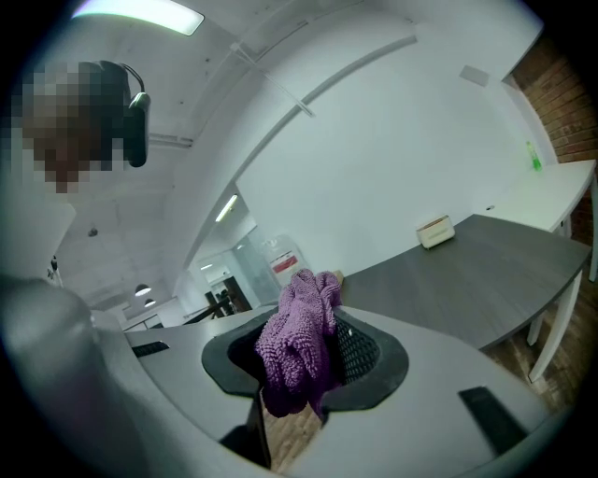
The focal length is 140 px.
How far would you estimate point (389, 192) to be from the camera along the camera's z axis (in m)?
0.819

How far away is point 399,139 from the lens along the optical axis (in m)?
0.704

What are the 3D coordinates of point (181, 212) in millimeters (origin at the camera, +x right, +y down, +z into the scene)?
(-2328, -450, 2118)

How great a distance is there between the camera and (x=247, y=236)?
3.743 meters

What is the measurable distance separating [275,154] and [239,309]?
87.66 inches

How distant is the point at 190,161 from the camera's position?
5.617ft

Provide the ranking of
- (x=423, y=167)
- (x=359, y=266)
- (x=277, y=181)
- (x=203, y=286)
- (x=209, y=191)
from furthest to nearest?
(x=203, y=286), (x=209, y=191), (x=277, y=181), (x=359, y=266), (x=423, y=167)

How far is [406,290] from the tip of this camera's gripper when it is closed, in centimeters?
63.4

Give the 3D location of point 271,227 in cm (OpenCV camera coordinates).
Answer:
(-32.2, -8.5, 129.5)

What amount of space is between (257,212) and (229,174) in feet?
1.871

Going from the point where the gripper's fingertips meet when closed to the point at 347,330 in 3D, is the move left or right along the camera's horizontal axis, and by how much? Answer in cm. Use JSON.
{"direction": "right", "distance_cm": 3.2}

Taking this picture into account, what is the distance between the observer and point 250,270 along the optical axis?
397.5 cm

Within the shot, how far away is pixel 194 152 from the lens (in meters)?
1.621

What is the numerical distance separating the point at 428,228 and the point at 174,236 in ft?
13.648

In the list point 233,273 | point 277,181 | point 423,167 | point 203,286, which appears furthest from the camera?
point 233,273

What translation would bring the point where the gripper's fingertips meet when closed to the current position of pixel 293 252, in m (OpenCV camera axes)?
(-0.084, 0.072, 0.967)

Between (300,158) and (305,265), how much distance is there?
0.864m

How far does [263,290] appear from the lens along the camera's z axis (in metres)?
3.923

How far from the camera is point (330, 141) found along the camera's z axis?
35.62 inches

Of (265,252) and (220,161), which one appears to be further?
(220,161)

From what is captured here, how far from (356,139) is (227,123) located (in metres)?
1.472

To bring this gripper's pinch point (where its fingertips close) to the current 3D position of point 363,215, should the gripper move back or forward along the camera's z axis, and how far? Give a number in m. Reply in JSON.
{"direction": "forward", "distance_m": 0.819}

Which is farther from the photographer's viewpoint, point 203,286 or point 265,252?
point 203,286

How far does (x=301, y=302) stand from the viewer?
0.092 meters

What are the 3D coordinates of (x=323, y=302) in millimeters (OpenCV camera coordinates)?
(13, 48, 96)

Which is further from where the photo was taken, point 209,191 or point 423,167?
point 209,191

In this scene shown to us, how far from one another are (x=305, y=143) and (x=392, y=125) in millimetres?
650
